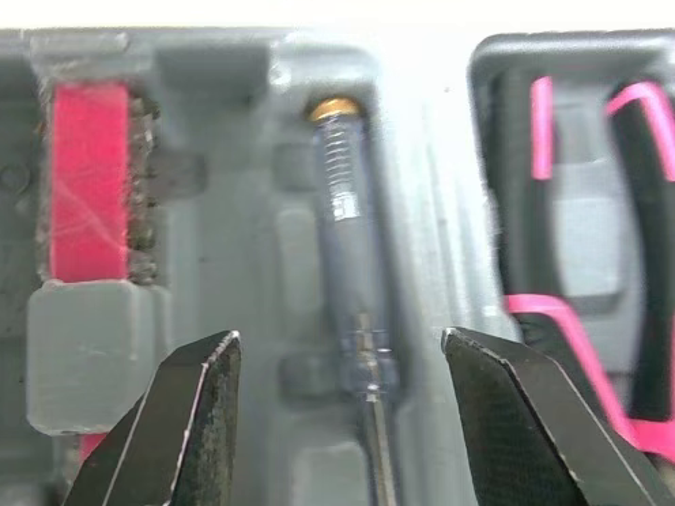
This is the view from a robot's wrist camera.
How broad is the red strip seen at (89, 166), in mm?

17 mm

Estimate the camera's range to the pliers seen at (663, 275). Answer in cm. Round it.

13 cm

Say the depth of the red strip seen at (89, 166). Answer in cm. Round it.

12 cm

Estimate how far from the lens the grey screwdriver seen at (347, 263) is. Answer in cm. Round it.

13 cm

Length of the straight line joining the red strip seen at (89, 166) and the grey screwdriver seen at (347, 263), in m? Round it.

0.06 m

